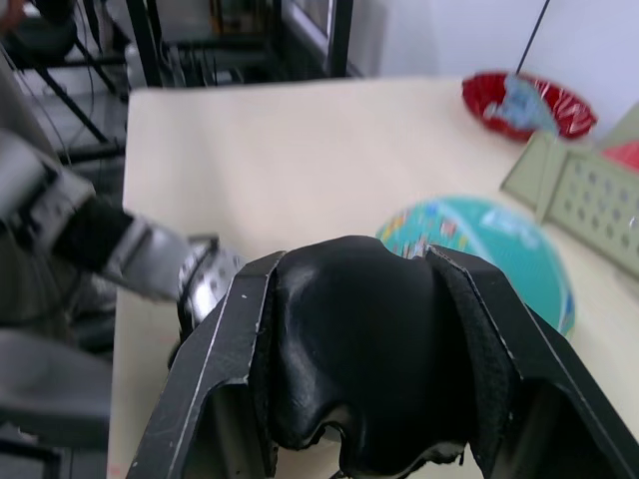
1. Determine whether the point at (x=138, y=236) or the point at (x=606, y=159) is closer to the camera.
I'd say the point at (x=138, y=236).
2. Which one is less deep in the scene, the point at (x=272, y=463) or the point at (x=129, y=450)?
It's the point at (x=272, y=463).
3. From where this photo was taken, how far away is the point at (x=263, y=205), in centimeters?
I'd estimate 51.7 cm.
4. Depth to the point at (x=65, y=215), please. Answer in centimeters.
The camera is 29.5 cm from the point at (x=65, y=215).
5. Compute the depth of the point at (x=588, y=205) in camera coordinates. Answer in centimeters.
Estimated at 44.9 cm.
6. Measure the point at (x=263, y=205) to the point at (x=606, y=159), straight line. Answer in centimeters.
Straight line: 40.1 cm.
